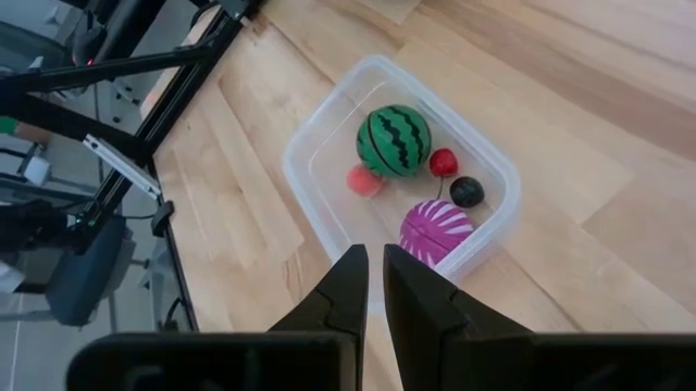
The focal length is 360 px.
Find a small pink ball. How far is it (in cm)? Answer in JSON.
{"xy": [365, 184], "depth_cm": 31.9}
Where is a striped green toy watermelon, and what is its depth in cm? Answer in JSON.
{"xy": [393, 142], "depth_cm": 27.2}
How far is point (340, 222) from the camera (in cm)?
35.5
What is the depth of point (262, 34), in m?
0.555
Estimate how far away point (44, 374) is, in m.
2.566
